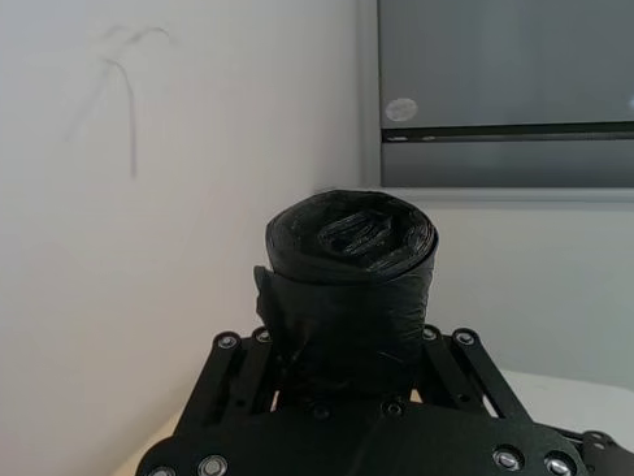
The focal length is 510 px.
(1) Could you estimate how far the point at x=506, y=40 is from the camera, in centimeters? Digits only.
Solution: 98.3
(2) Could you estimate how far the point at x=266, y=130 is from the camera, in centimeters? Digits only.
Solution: 75.1
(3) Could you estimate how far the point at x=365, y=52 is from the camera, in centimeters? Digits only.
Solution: 107.9
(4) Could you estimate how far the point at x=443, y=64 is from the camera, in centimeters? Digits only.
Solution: 103.4
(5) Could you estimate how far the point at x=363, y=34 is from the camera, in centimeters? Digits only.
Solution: 107.0
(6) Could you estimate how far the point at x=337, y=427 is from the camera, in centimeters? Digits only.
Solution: 11.2
